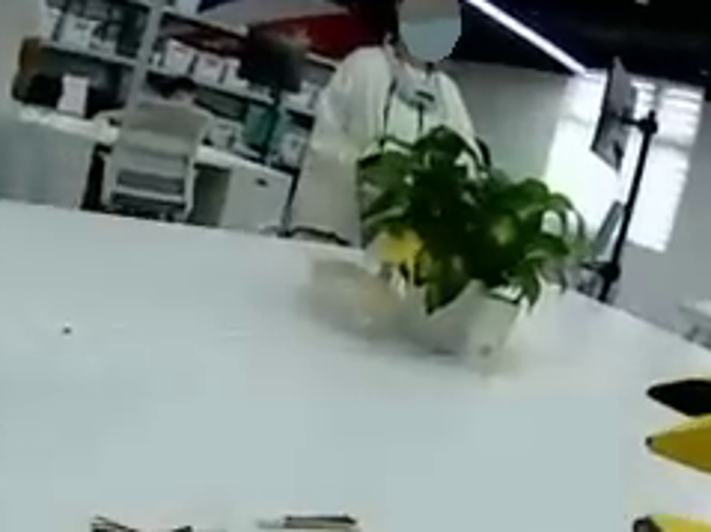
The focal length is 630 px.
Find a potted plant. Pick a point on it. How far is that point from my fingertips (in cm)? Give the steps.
Where the fingertips would meet: at (270, 473), depth ≈ 12.4 cm
Potted plant: at (474, 236), depth ≈ 87.8 cm
Forward = object depth - fingertip depth = 87.8 - 12.4 = 75.4 cm
Right of the fingertips ≈ 28.0 cm
Down from the fingertips ≈ -4.3 cm
Distance = √(forward² + right² + down²) = √(75.4² + 28.0² + (-4.3)²) = 80.5 cm
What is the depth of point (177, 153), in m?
3.265
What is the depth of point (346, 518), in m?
0.450
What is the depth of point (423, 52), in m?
1.840
